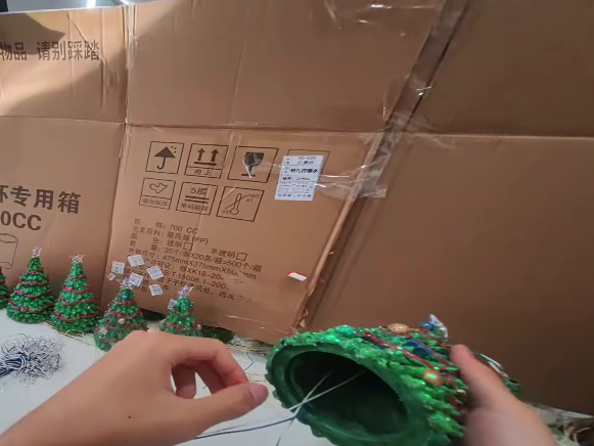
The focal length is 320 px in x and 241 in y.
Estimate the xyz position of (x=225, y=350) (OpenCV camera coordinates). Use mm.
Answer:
(-41, 116, 217)

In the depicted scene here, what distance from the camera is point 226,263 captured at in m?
0.56

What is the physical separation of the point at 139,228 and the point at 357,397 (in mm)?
456

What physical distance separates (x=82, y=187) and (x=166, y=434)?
56.7cm

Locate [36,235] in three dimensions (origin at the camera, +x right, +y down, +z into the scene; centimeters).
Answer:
(-50.0, 1.7, 52.9)

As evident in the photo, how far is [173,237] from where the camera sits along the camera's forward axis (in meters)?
0.55

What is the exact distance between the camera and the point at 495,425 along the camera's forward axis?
0.711 ft

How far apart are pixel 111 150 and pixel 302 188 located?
330 millimetres

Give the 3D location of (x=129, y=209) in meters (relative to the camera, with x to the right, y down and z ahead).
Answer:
(-0.284, -0.043, 0.548)

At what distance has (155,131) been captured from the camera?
52.9 centimetres

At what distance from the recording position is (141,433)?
0.433 feet

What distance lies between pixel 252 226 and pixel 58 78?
46.0 cm

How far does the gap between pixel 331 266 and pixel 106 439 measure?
0.47 meters

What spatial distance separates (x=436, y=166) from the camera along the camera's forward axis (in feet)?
1.79

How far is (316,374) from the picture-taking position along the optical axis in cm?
26.7

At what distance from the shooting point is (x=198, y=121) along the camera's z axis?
20.60 inches

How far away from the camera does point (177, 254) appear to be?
555 mm
